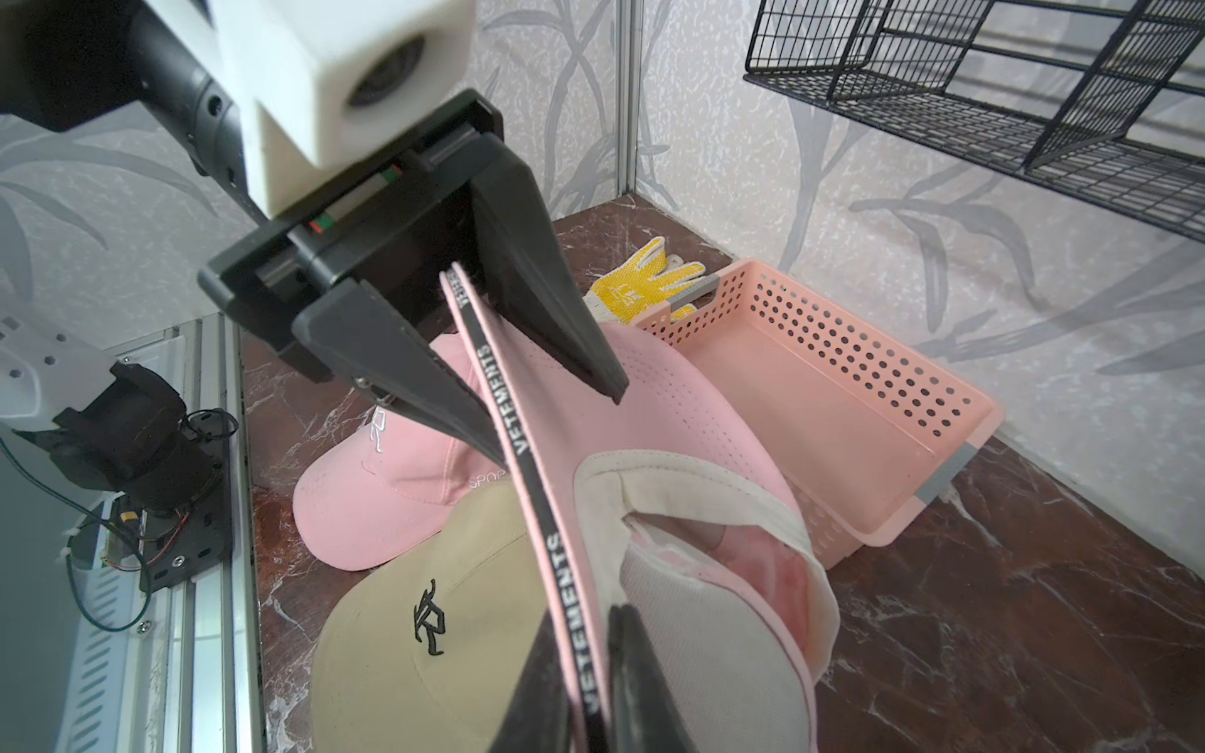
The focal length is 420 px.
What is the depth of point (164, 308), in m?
0.615
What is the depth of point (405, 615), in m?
0.363
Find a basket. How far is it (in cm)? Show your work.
Location: (868, 425)
Edge pixels: (735, 263), (926, 504)
Apparent size = sqrt((926 - 735)^2 + (504 - 263)^2) = 308 px
Real size: about 31.1 cm
Depth = focal length * real size / apparent size = 420 * 31.1 / 308 = 42.4 cm
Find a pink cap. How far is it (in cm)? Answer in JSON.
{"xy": [378, 492], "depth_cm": 40.1}
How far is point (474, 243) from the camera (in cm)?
15.5
